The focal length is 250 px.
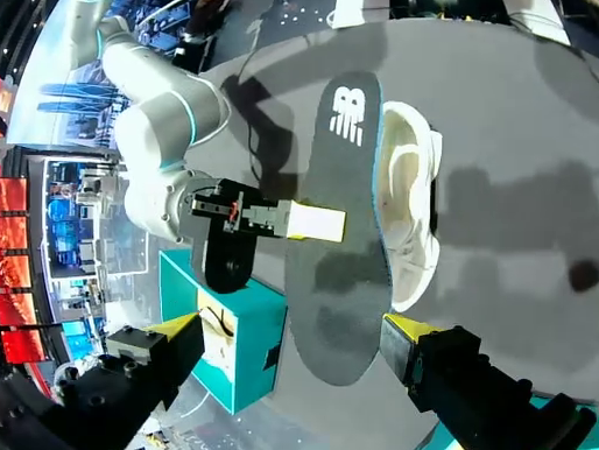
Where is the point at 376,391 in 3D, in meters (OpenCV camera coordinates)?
(0.148, 0.318, 0.379)

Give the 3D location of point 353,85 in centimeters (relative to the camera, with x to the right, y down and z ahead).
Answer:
(4.5, -11.7, 18.1)

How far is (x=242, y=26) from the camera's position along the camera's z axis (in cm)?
181.9

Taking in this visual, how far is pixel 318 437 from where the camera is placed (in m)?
0.46

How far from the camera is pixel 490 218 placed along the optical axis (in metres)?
0.28

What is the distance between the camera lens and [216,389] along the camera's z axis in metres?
0.49

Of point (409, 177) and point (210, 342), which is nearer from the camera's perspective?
point (409, 177)

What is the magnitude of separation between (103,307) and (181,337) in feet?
21.67

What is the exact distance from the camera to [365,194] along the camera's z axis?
0.17 meters

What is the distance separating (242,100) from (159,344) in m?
0.66

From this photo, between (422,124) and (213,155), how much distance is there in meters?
0.58

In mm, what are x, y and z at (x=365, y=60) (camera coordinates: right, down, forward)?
(127, -321, 389)

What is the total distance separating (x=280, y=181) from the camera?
522mm

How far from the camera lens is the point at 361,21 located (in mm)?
386

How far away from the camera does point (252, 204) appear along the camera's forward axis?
0.20 metres

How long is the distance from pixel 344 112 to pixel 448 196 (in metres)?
0.24

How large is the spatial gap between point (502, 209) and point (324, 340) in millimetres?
310

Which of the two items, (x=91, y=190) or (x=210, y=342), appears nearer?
(x=210, y=342)

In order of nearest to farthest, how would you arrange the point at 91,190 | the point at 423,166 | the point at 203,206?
the point at 203,206 → the point at 423,166 → the point at 91,190

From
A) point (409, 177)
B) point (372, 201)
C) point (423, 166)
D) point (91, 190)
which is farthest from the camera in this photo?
point (91, 190)

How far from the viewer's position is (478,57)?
0.26 metres

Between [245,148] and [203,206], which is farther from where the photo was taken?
[245,148]

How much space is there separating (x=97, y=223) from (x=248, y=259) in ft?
20.52
